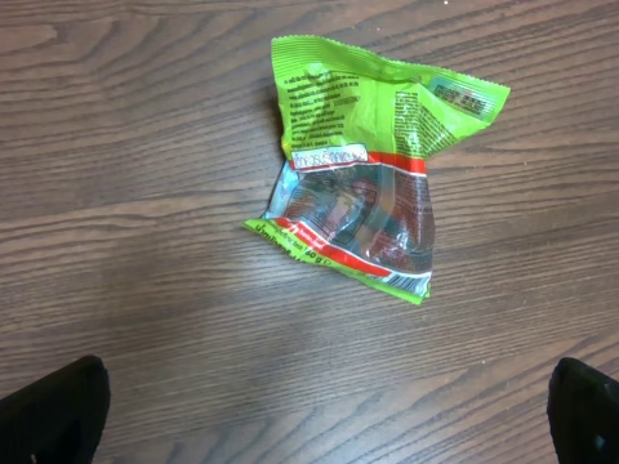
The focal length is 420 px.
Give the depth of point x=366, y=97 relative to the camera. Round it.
Approx. 0.25 meters.
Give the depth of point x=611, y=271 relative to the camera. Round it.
Approx. 0.33 meters.
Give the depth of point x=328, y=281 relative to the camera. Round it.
Approx. 0.30 meters.
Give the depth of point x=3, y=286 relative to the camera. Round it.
Approx. 0.27 meters.
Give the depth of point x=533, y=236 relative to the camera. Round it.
Approx. 0.32 meters.
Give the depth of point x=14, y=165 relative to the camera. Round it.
Approx. 0.27 meters.
